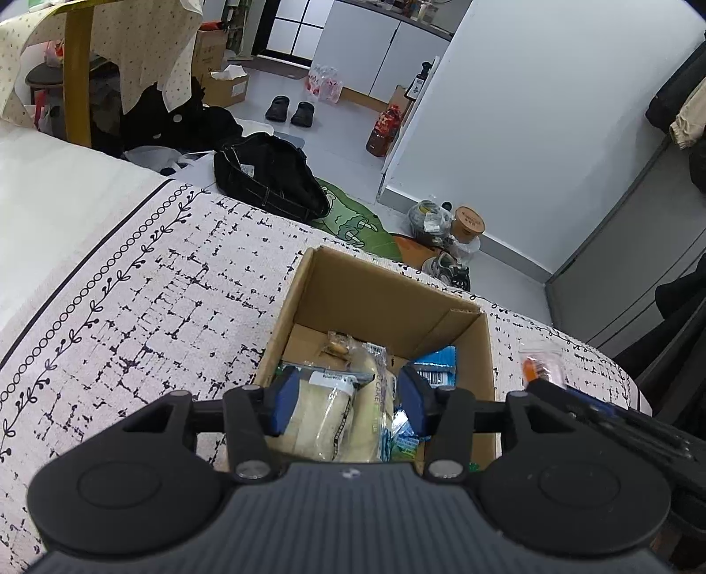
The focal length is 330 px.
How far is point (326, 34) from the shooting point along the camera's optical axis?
175.1 cm

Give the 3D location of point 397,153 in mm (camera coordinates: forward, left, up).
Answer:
(1237, -190, 574)

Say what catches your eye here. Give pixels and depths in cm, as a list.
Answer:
- cardboard box (446, 318): 27.0 cm

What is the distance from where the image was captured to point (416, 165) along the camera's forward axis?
122.0cm

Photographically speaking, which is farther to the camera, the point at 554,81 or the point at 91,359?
the point at 554,81

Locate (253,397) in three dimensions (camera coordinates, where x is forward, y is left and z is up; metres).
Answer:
(0.097, 0.031, -0.032)

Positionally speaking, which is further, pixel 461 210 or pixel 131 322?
pixel 461 210

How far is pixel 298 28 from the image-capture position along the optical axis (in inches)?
82.05

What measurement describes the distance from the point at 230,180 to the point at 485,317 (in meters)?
0.803

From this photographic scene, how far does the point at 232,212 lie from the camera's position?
1.200 ft

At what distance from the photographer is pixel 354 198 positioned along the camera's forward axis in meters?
1.305

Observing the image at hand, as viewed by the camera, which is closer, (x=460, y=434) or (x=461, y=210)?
(x=460, y=434)

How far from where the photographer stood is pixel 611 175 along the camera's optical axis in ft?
3.146

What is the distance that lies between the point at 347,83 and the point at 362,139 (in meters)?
0.742

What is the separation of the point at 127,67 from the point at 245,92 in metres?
1.003

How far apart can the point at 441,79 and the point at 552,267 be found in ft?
3.255

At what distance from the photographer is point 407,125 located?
1.177 m

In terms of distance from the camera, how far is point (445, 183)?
48.69 inches
